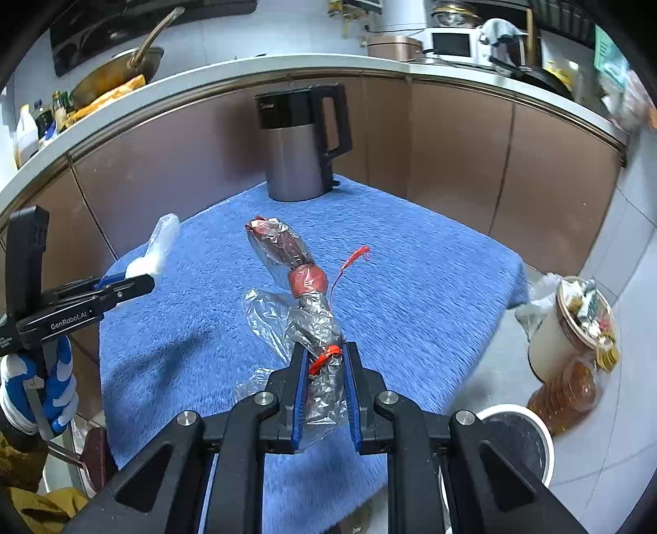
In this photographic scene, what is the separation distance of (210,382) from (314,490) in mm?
150

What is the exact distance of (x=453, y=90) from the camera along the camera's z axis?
2.109ft

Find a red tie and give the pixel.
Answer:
(304, 284)

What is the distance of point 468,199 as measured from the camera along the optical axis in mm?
896

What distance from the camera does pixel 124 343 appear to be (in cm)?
27.2

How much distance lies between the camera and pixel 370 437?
64 mm

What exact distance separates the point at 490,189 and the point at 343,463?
40.63 inches

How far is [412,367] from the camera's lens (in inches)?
8.81

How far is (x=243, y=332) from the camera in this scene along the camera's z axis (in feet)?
0.907

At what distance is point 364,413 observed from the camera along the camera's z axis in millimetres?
72

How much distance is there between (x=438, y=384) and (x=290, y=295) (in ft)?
0.537

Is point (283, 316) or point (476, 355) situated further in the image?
point (476, 355)

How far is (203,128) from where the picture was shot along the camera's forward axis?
1.424 feet

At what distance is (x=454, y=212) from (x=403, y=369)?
39.30 inches

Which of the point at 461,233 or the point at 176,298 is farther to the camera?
the point at 461,233

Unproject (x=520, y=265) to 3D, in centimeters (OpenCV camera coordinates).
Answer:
(31.4, -3.3, 31.5)

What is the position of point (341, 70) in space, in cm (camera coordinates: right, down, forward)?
(5.1, -65.2, 55.4)

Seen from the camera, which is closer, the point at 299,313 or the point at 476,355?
the point at 299,313

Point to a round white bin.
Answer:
[522,436]

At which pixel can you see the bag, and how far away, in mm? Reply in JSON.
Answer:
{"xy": [158, 247], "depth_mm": 194}

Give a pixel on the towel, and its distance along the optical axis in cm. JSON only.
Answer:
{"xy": [411, 279], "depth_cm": 30.9}
